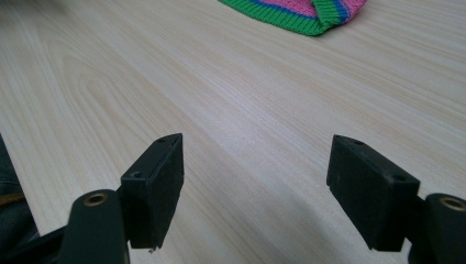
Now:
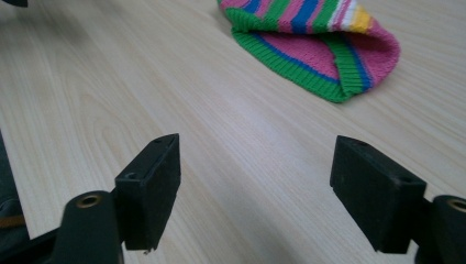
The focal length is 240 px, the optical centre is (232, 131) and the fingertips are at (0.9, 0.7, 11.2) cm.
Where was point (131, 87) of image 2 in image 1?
[113, 46]
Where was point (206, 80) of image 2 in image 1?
[187, 33]
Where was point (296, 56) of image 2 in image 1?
[273, 2]
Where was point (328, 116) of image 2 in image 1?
[309, 48]
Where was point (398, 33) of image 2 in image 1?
out of view
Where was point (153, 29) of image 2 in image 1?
out of view
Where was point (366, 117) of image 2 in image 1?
[347, 45]
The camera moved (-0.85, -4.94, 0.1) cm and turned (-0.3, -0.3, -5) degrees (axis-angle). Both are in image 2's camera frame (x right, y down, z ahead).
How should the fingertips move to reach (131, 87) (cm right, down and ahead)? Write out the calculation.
Same point in image 1: (113, 46)
Lens distortion: small
Corrected for the turn = (113, 46) rotated by (0.3, 0.3, 5) degrees = (122, 35)
Shift in y = 35 − 87 = -52 px
Pixels from centre = 35 − 131 = -96 px
Depth = (focal length × move down − pixels from centre × move ahead) ÷ shift = (240 × (-4.94) − (-96) × 0.1) ÷ (-52) = (-1185.6 − (-9.6)) ÷ (-52) = -1176 ÷ (-52) = 22.6 cm
Right of the camera = (x − centre x) × depth ÷ focal length = (131 − 232) × 22.6 ÷ 240 = -9.5 cm
Down from the camera = (y − centre y) × depth ÷ focal length = (87 − 131) × 22.6 ÷ 240 = -4.1 cm
Offset = (right, down, depth) − fingertips = (-9.5, -4.1, 22.6) − (0.9, 0.7, 11.2) = (-10.4, -4.8, 11.4) cm
Is that point where the fingertips would close? no
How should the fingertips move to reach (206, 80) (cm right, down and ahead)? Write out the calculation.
Same point in image 1: (187, 33)
Lens distortion: small
Corrected for the turn = (187, 33) rotated by (0.3, 0.3, 5) degrees = (197, 28)
Shift in y = 28 − 80 = -52 px
Pixels from centre = 28 − 131 = -103 px
Depth = (focal length × move down − pixels from centre × move ahead) ÷ shift = (240 × (-4.94) − (-103) × 0.1) ÷ (-52) = (-1185.6 − (-10.3)) ÷ (-52) = -1175.3 ÷ (-52) = 22.6 cm
Right of the camera = (x − centre x) × depth ÷ focal length = (206 − 232) × 22.6 ÷ 240 = -2.4 cm
Down from the camera = (y − centre y) × depth ÷ focal length = (80 − 131) × 22.6 ÷ 240 = -4.8 cm
Offset = (right, down, depth) − fingertips = (-2.4, -4.8, 22.6) − (0.9, 0.7, 11.2) = (-3.3, -5.5, 11.4) cm
Is that point where the fingertips would close? no
